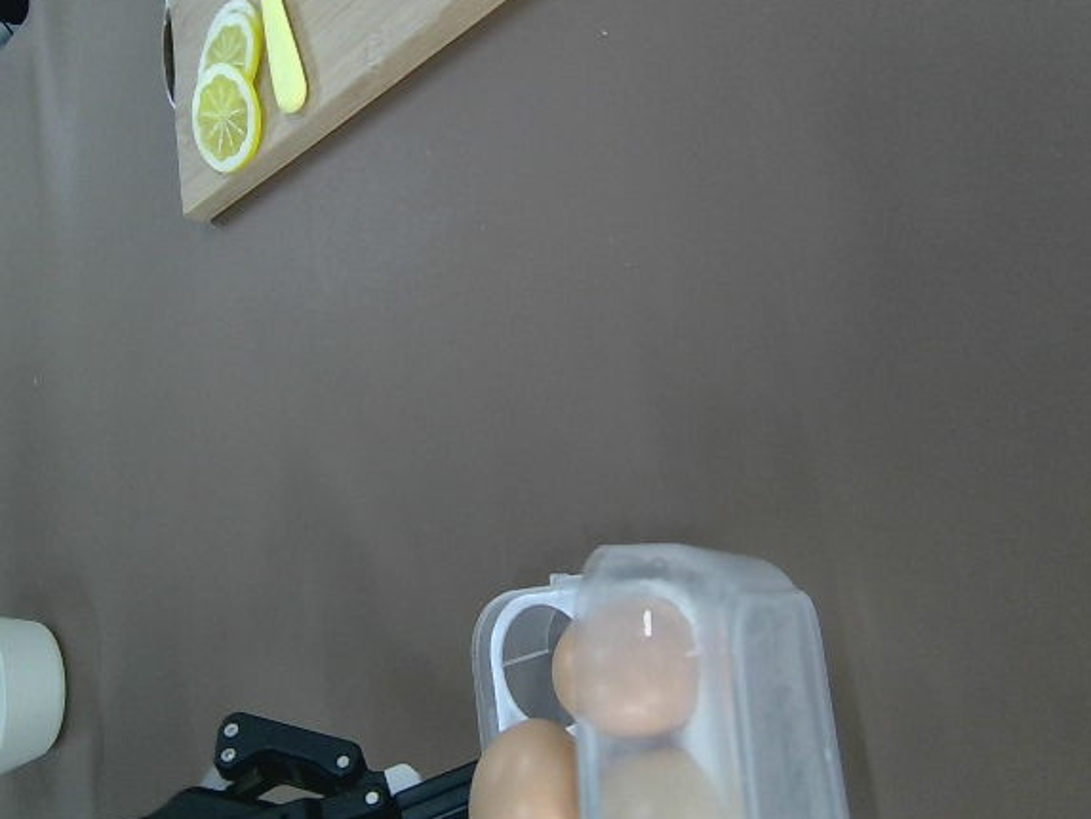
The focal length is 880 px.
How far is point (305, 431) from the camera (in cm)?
46.7
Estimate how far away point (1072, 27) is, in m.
0.241
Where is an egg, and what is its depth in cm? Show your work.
Location: (629, 671)
Edges: (627, 599), (627, 736)
Span in the image = 736 - 599 = 137 px
Actual span ≈ 3.8 cm
Depth = focal length · actual span / span in the image = 880 · 3.8 / 137 = 24.4 cm
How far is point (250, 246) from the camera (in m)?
0.514
